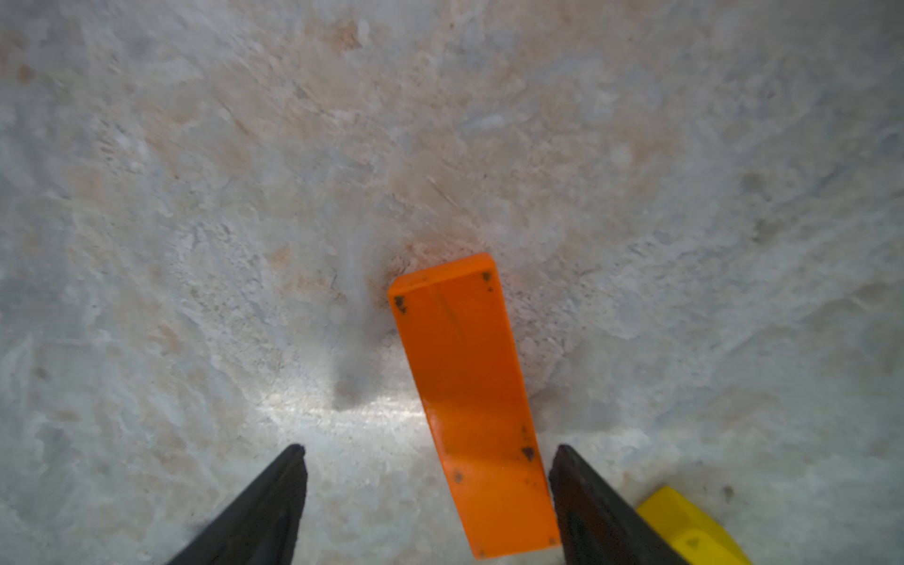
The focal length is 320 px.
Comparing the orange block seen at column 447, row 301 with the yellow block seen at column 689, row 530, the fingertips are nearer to the orange block.
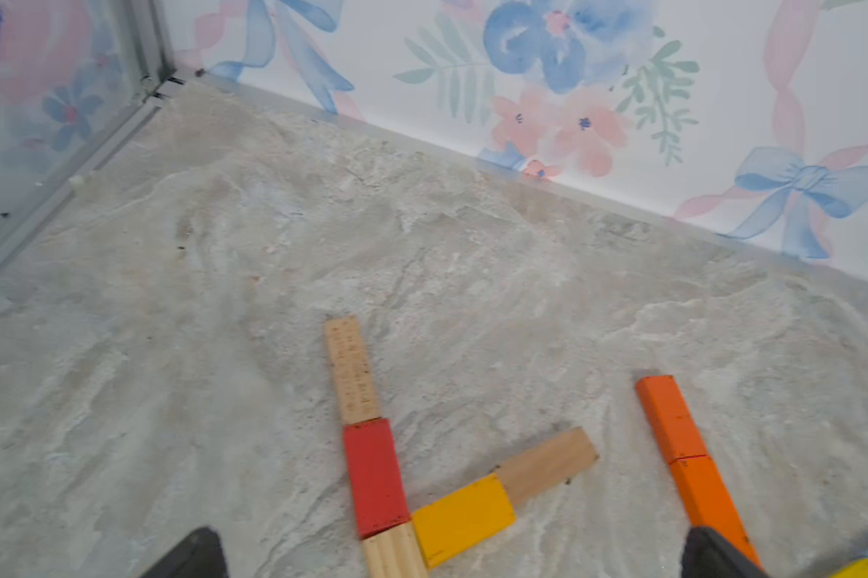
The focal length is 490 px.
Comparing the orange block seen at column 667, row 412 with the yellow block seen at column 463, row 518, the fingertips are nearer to the yellow block.
